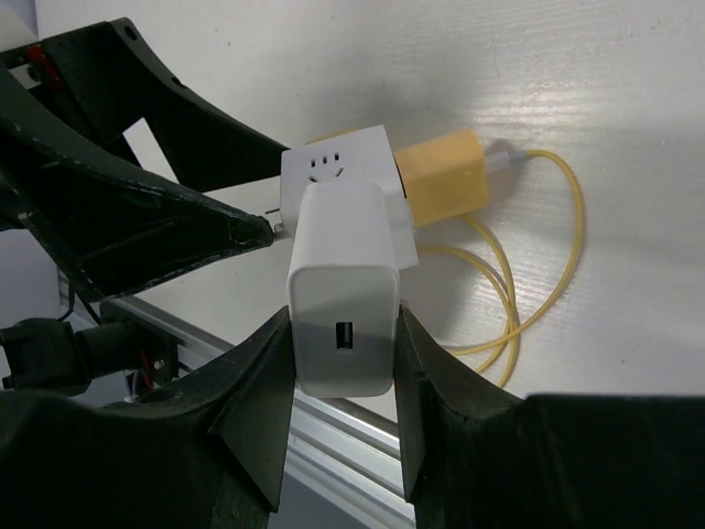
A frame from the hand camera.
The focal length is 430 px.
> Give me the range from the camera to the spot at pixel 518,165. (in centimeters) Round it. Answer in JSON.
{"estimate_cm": 24}
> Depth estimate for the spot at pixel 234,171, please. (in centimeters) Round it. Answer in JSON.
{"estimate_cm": 26}
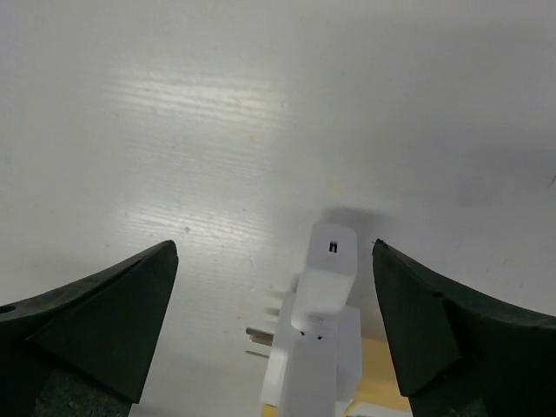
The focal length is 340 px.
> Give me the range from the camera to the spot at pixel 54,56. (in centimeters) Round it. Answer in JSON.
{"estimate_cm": 25}
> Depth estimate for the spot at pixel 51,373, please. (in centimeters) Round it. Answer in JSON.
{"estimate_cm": 7}
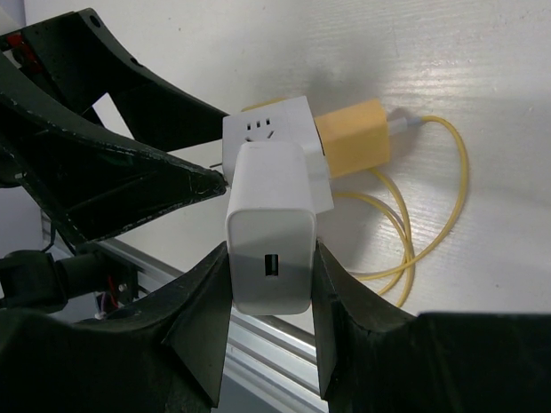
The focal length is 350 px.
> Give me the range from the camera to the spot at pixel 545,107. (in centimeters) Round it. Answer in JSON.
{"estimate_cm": 19}
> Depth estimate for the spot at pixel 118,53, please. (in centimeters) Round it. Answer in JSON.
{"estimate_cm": 23}
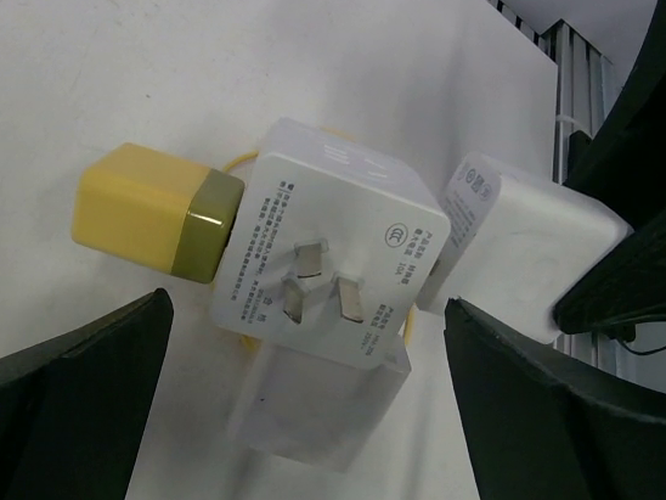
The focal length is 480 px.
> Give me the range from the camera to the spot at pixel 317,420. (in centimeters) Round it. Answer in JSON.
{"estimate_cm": 17}
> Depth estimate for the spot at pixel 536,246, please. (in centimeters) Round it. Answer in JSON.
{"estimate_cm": 15}
